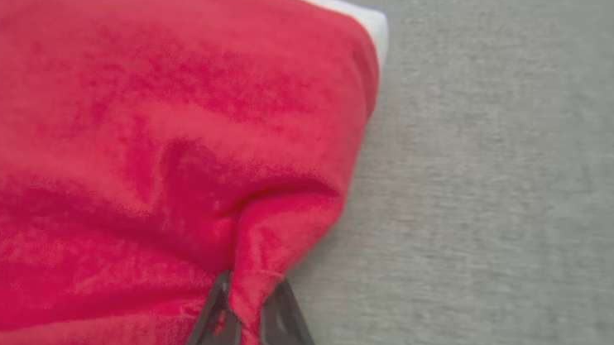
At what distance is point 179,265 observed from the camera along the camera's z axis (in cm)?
9.3

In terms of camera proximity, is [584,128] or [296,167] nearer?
[296,167]

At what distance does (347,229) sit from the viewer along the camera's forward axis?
105mm

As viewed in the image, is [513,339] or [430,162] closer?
[513,339]

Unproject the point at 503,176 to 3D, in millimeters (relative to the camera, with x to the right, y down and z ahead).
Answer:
(50, 2, 115)

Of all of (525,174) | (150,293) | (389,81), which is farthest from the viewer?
(389,81)

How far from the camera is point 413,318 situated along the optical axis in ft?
0.30

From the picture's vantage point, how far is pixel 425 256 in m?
0.10

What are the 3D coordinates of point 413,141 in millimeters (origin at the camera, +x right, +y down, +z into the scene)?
(29, -8, 124)

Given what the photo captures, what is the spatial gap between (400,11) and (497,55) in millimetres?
41

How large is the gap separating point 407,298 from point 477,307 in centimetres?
1.4

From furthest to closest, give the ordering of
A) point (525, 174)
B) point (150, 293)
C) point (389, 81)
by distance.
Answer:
point (389, 81)
point (525, 174)
point (150, 293)

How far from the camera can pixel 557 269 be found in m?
0.10

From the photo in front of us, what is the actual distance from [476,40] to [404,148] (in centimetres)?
5.8

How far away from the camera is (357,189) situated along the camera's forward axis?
113 millimetres

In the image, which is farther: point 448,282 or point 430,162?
point 430,162

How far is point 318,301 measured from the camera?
9.3 centimetres

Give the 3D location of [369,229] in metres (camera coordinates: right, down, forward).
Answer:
(0.015, 0.014, 0.105)

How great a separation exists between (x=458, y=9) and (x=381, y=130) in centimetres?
7.1

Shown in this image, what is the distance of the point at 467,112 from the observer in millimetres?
131

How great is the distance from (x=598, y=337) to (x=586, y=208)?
0.107 feet

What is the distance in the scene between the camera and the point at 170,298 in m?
0.09

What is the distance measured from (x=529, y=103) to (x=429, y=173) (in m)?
0.04
